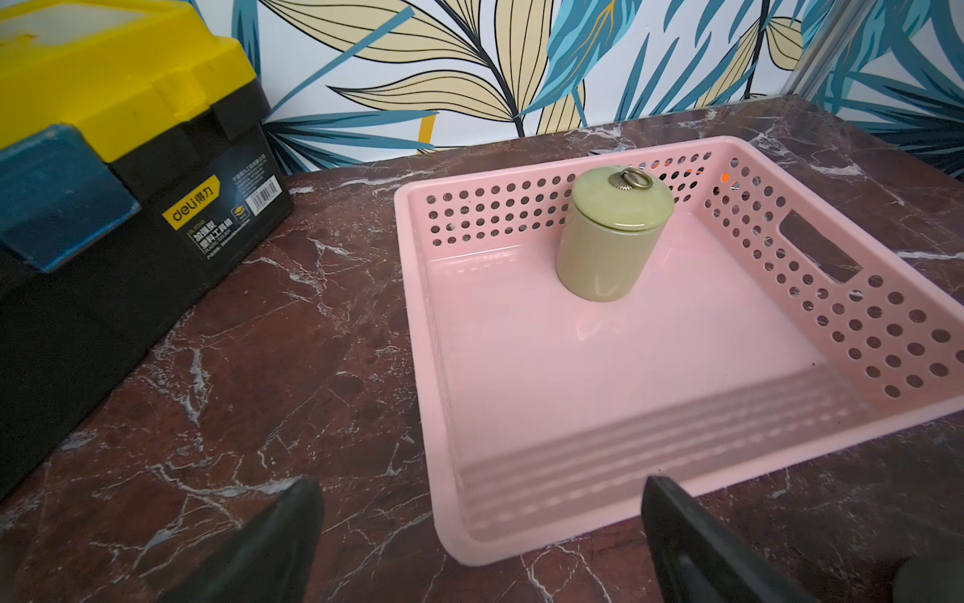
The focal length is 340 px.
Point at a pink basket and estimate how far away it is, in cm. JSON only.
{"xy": [751, 365], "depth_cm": 27.9}
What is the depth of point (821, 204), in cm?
27.0
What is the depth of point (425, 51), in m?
0.42
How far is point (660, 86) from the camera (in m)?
0.55
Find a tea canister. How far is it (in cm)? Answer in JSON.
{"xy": [620, 208], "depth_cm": 25.3}
